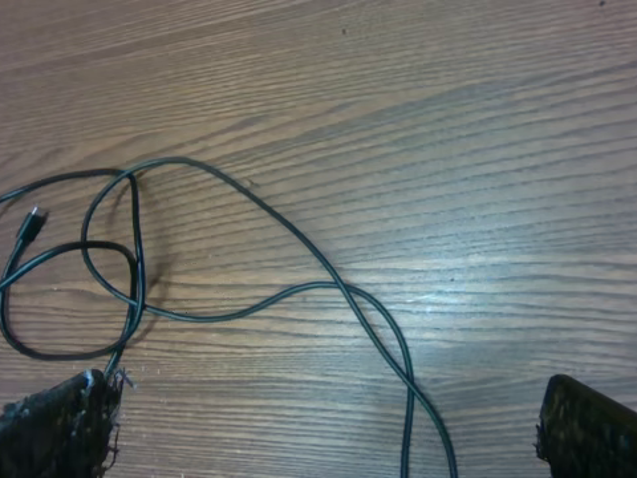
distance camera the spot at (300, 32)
approximately 13.4 inches
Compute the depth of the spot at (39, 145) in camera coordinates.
approximately 15.3 inches
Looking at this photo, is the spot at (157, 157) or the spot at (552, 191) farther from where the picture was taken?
the spot at (157, 157)
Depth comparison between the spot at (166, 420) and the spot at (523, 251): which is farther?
the spot at (166, 420)
